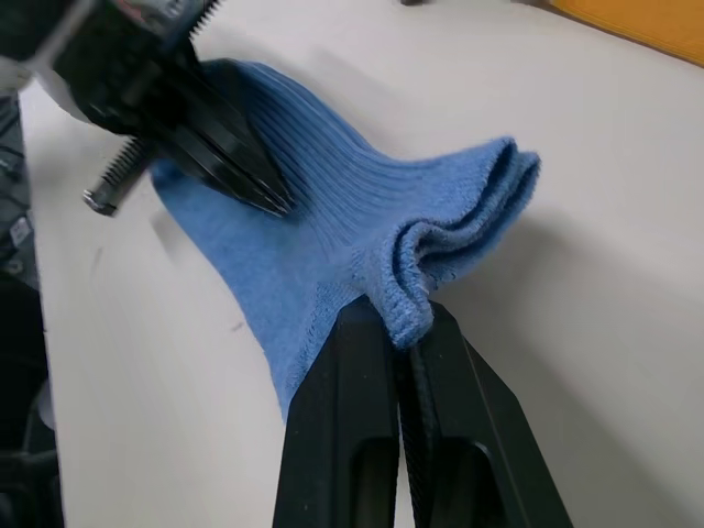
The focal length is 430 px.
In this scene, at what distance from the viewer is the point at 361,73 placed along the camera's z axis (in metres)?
0.196

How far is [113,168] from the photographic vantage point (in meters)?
0.196

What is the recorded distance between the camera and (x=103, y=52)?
0.508 feet

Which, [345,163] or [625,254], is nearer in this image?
[625,254]

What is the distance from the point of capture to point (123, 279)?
0.214 m

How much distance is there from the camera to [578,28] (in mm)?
155

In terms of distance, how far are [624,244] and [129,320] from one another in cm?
20.0

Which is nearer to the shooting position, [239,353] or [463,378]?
[463,378]

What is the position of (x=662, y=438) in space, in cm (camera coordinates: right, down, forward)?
(7.4, 4.1, 10.0)

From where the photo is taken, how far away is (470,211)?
0.331 ft

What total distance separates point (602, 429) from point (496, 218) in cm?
5.9

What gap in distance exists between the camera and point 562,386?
11.3 cm

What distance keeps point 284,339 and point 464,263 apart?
0.070 metres

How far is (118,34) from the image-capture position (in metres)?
0.154

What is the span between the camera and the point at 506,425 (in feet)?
0.200

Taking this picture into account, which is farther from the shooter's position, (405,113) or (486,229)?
(405,113)

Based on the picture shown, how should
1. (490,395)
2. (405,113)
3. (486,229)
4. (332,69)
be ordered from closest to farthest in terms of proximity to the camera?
(490,395) < (486,229) < (405,113) < (332,69)

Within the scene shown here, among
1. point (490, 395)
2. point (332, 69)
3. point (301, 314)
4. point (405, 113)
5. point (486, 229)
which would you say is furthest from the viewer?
point (332, 69)

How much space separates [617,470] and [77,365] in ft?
0.716

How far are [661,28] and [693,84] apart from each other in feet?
0.076

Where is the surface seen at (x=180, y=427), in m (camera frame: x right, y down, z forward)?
(-0.064, 0.062, 0.162)

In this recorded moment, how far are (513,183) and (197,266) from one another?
0.144 metres

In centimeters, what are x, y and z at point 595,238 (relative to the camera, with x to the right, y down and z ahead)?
(7.0, -0.7, 12.3)
